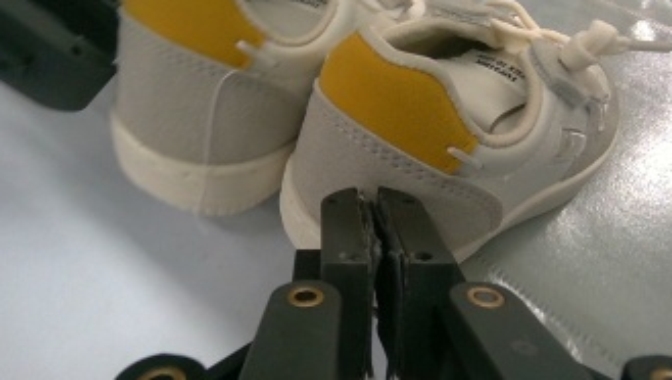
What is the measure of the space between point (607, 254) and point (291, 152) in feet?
0.406

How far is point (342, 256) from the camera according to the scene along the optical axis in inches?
3.05

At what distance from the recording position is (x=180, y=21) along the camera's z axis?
0.106 metres

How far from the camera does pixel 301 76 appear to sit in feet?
0.369

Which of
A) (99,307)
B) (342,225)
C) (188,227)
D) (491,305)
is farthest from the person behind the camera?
(188,227)

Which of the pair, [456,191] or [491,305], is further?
[456,191]

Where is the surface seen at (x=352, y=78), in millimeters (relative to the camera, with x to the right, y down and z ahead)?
(3, -24, 96)

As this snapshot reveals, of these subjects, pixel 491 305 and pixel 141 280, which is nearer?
pixel 491 305

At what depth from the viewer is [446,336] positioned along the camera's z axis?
2.80 inches

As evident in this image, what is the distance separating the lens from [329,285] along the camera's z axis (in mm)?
71

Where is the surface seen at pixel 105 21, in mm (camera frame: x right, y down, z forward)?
(-72, -52, 137)

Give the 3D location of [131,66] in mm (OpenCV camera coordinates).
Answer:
(-57, -34, 123)

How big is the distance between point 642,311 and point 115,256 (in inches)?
7.17

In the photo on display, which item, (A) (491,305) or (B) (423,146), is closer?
(A) (491,305)

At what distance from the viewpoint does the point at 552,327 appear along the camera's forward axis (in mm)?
145

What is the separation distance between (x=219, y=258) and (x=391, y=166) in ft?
0.263

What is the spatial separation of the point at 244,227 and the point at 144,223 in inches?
1.40

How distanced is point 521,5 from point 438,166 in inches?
8.73

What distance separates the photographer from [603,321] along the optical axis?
0.149 metres

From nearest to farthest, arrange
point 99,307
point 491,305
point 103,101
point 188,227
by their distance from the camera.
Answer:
1. point 491,305
2. point 99,307
3. point 188,227
4. point 103,101

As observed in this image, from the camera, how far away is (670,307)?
6.11 inches

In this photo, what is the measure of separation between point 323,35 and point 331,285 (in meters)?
0.066

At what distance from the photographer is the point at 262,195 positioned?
0.154 meters
